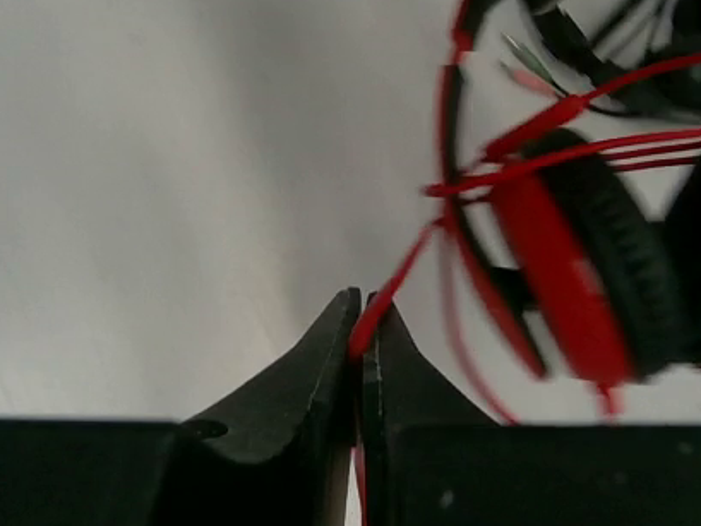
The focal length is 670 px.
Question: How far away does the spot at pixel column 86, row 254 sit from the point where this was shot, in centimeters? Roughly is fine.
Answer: It's about 38 cm away.

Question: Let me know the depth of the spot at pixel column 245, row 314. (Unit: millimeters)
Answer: 397 mm or so.

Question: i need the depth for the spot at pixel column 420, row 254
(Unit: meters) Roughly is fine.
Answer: 0.43 m, roughly.

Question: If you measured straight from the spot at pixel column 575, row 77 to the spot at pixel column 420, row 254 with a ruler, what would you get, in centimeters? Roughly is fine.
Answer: ~18 cm

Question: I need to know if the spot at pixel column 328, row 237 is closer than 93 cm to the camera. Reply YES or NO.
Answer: YES

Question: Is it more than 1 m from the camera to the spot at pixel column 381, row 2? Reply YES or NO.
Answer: NO

